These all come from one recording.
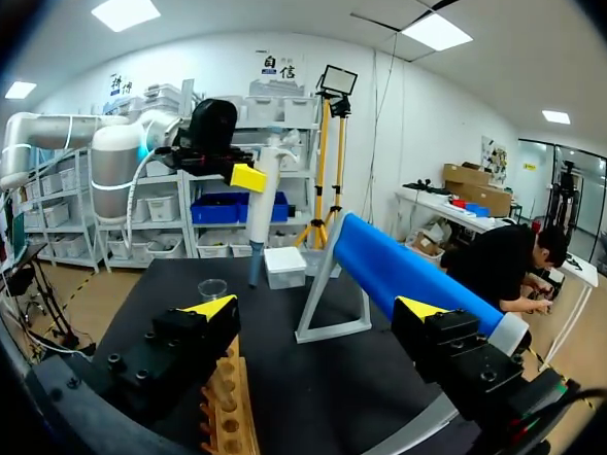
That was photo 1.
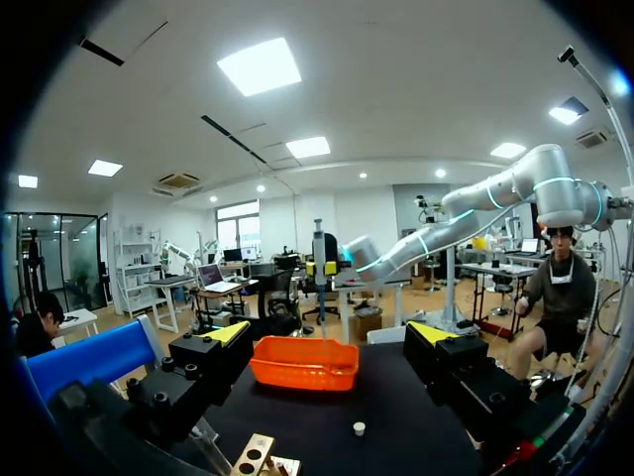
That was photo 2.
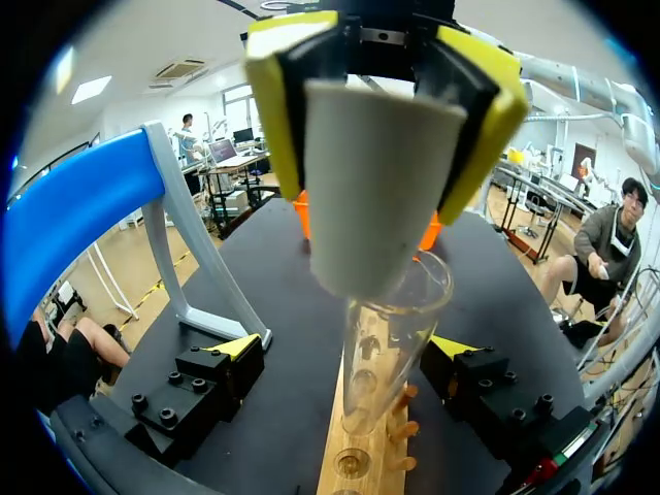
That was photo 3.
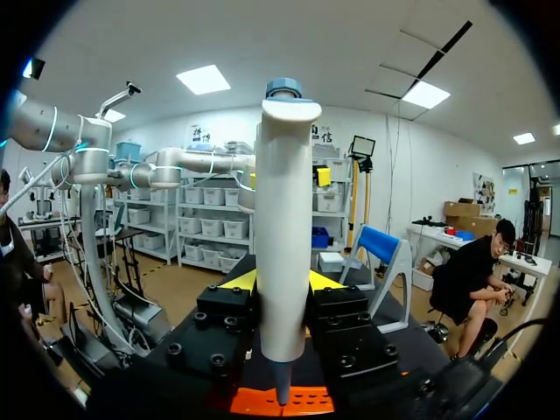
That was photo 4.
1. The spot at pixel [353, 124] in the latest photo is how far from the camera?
2.62 m
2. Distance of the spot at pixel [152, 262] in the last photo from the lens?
2.32 m
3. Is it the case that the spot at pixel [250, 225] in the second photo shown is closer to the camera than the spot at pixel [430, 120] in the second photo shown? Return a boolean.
false
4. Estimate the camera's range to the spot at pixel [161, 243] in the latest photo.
2.70 m
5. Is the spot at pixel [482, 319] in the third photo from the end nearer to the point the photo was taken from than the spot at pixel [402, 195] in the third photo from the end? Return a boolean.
true
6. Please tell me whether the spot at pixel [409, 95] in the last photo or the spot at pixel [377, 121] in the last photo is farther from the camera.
the spot at pixel [377, 121] in the last photo
